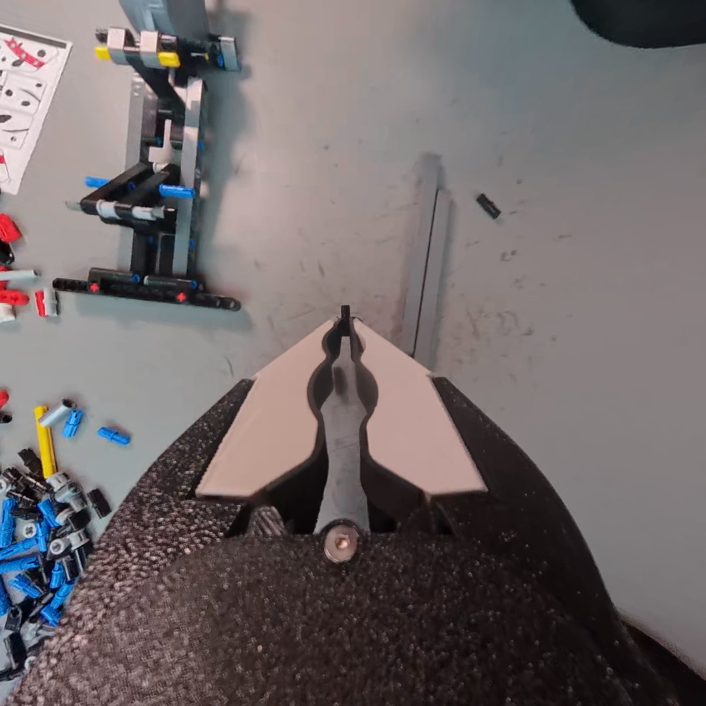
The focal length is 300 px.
pixel (468, 11) distance from lens = 0.19 m
camera-to-pixel (690, 65) distance = 0.18 m
pixel (61, 557) compared to pixel (504, 87), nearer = pixel (61, 557)
camera-to-pixel (35, 425) distance = 0.17 m
